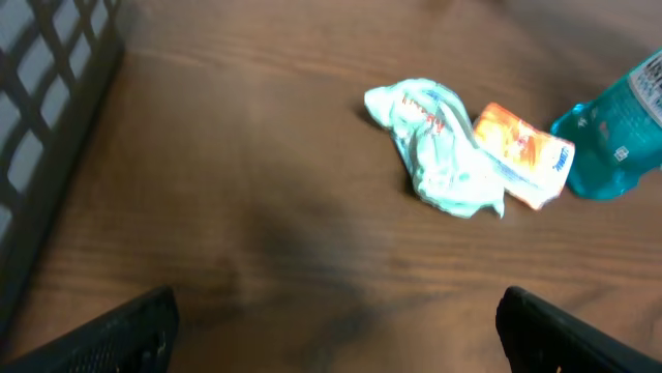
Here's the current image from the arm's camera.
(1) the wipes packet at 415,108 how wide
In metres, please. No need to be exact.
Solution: Around 0.05 metres
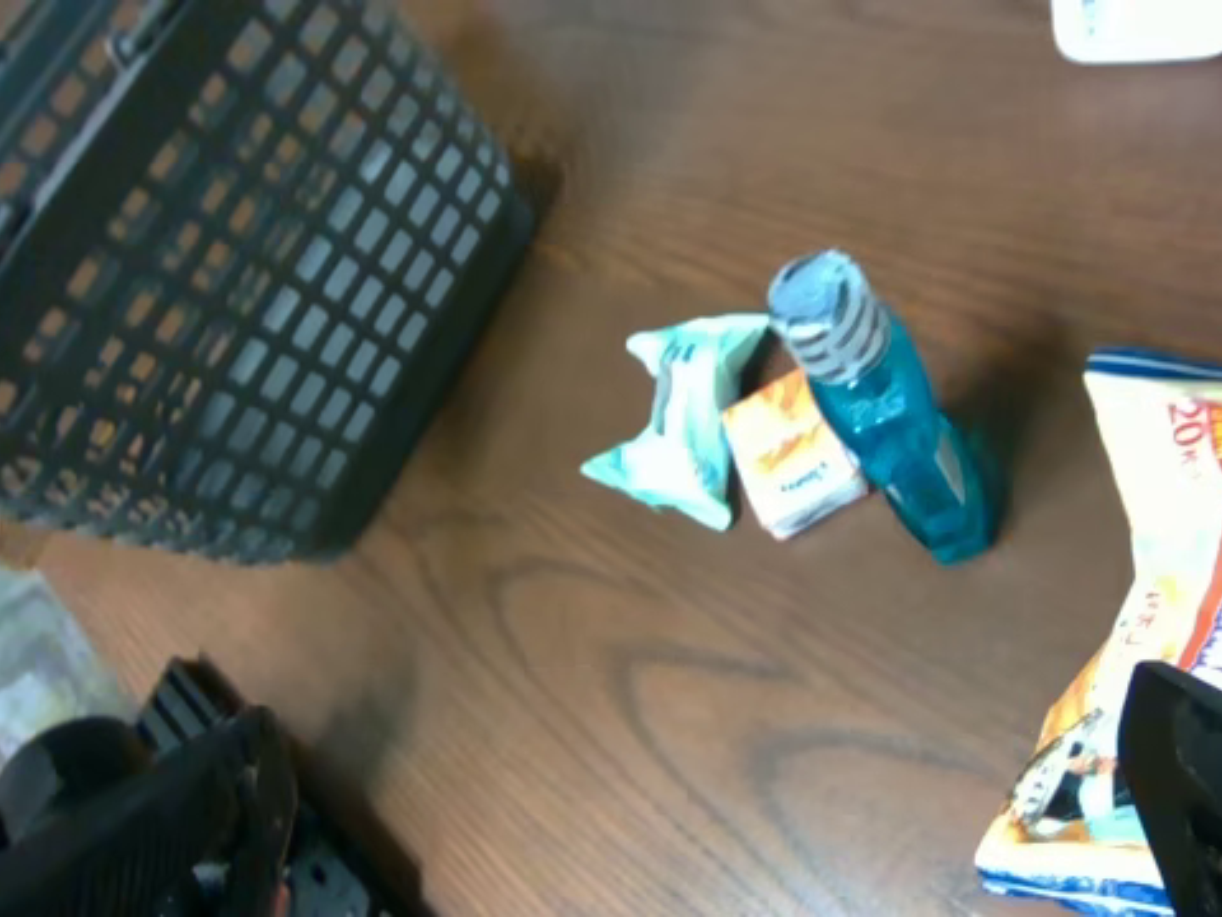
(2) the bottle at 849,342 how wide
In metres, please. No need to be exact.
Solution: Around 0.04 metres
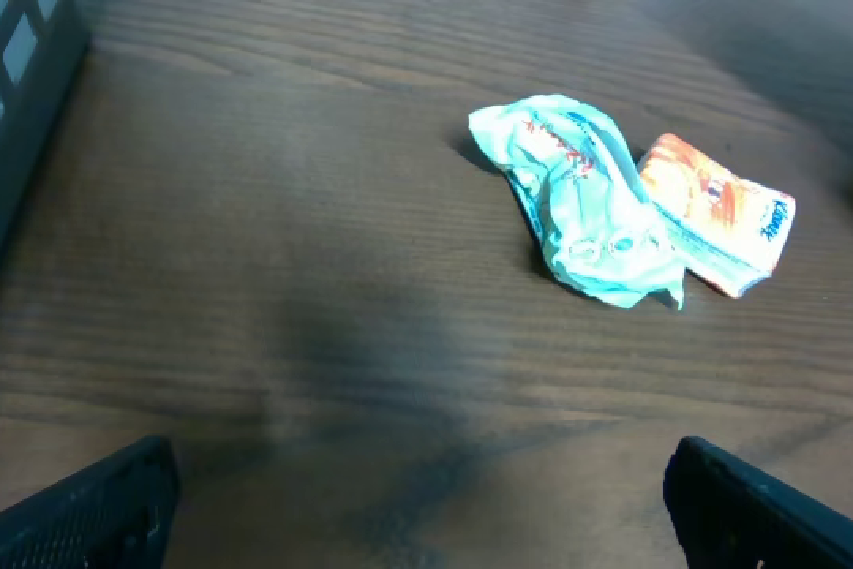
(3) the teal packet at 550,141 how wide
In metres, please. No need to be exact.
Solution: Around 0.05 metres
